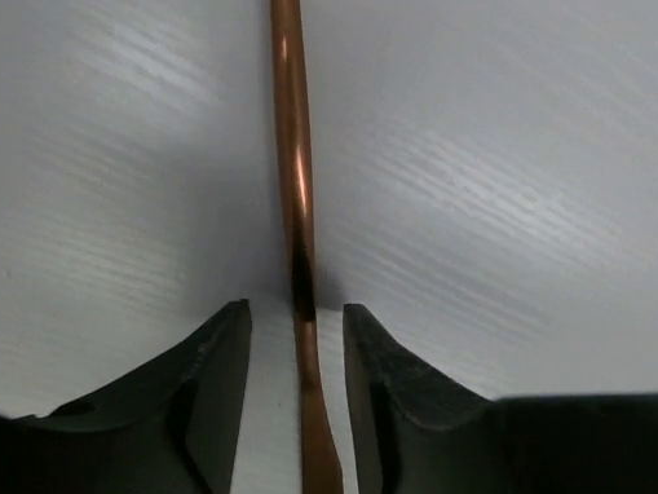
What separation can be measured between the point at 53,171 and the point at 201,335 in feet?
0.199

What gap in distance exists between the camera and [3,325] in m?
0.142

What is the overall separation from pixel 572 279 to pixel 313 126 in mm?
95

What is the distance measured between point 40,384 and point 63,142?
0.074 m

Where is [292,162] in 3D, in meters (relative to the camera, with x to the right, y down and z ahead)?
(-0.010, -0.022, 0.133)

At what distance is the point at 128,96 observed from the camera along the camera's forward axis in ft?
0.416

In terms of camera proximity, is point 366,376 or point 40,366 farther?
point 40,366

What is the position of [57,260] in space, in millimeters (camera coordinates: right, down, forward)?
(-76, 4, 138)

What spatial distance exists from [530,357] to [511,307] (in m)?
0.021

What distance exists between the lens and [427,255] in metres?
0.152

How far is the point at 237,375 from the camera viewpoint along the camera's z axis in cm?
13.4

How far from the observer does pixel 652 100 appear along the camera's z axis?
0.144m

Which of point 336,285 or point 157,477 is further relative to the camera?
point 336,285

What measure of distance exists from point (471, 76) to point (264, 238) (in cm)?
7.1

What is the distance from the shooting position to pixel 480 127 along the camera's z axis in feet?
0.462

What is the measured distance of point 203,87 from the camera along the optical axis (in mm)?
128

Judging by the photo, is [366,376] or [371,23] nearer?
[366,376]

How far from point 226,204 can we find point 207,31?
0.145ft

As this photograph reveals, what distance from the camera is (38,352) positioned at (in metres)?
0.146

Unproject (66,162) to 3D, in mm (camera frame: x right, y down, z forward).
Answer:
(-69, -22, 130)

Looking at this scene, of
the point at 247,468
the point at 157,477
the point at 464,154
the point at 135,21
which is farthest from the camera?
the point at 247,468

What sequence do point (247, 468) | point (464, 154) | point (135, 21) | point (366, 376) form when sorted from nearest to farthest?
point (366, 376), point (135, 21), point (464, 154), point (247, 468)

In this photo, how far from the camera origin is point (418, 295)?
0.511ft
